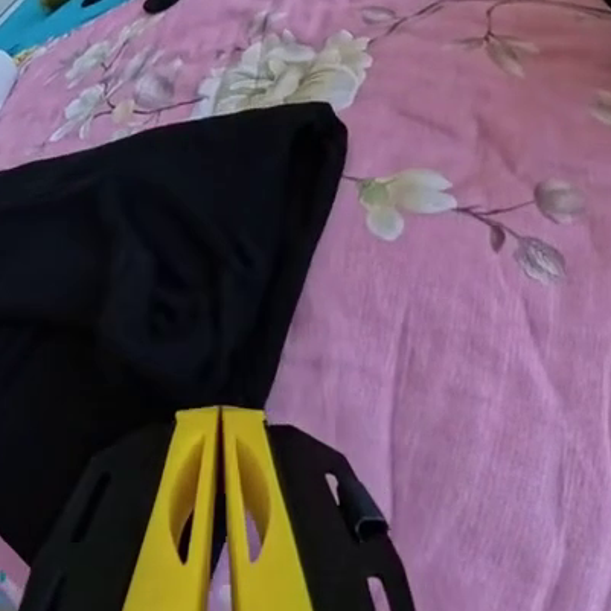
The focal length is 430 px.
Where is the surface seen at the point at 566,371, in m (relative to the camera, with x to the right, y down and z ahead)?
(0.121, 0.023, 0.180)

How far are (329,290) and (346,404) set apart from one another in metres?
0.063

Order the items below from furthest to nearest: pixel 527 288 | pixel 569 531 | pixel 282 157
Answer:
1. pixel 282 157
2. pixel 527 288
3. pixel 569 531

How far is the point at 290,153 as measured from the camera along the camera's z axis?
264 mm

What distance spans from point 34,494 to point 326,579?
10.49 inches

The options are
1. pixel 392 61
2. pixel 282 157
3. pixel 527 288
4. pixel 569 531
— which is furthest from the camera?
pixel 392 61

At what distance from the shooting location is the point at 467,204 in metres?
0.236

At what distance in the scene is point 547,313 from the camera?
0.195 meters

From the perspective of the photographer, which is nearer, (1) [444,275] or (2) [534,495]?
(2) [534,495]

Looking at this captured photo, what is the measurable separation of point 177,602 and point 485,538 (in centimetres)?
14.9

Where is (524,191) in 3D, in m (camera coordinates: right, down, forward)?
(0.125, -0.069, 0.232)

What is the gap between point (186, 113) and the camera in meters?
0.400

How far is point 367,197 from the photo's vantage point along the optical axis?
0.256 m

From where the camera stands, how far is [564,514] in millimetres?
151

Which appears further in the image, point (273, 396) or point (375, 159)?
point (375, 159)

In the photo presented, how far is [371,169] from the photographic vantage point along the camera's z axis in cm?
26.9

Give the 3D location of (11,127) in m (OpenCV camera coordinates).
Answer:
(-0.441, -0.313, 0.557)

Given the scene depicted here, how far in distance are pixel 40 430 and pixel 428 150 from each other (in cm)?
32.2

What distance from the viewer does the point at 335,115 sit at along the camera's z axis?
31.1 centimetres

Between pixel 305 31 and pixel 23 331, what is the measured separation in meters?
0.377

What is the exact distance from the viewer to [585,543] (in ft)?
0.465

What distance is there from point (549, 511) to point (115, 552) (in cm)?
17.2

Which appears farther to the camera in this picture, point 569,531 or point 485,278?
point 485,278
